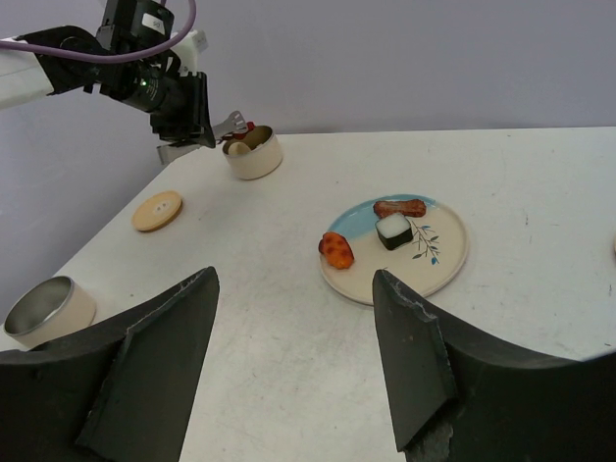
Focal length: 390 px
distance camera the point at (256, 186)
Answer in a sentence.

Its depth is about 78.4 centimetres.

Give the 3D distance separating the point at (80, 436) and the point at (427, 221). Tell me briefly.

About 53.8 centimetres apart.

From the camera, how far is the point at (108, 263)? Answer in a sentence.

It's about 75.1 centimetres away.

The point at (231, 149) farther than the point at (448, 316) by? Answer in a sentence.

The gap is 71.0 centimetres.

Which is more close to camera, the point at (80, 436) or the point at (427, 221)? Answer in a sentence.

It looks like the point at (80, 436) is nearer.

